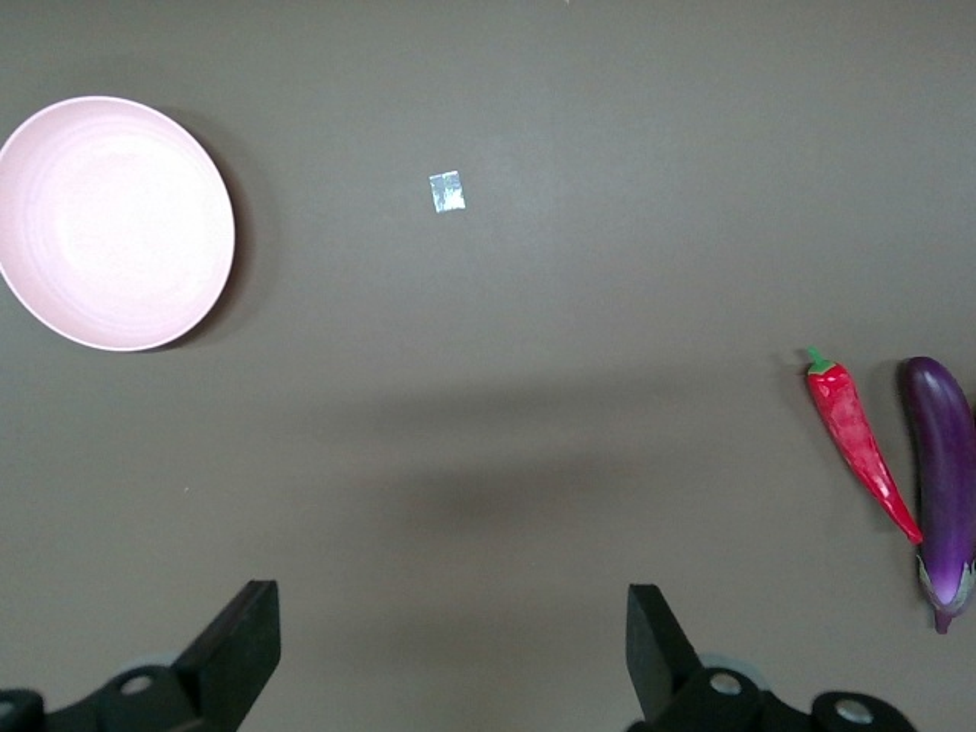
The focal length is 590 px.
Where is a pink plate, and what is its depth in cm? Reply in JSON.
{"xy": [116, 217], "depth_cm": 48.8}
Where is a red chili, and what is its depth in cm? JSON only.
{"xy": [828, 380], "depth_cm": 47.8}
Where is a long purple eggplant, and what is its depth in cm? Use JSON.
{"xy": [937, 407], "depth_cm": 47.4}
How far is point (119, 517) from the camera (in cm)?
53.9
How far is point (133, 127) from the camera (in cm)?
46.9
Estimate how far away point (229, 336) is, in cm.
50.9
